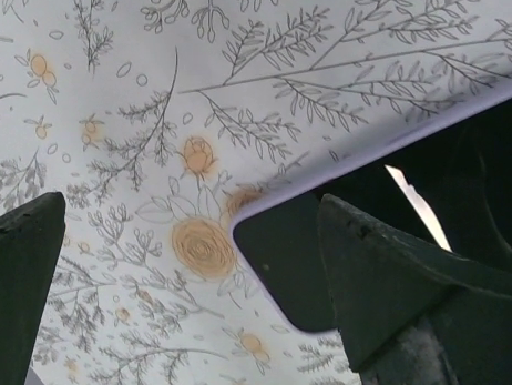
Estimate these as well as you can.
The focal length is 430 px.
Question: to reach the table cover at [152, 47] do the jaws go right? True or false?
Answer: False.

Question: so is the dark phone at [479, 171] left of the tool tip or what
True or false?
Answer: False.

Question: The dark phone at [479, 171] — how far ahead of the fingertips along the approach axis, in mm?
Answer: About 12 mm.

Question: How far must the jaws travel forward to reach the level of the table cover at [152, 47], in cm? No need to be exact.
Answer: 9 cm or so.

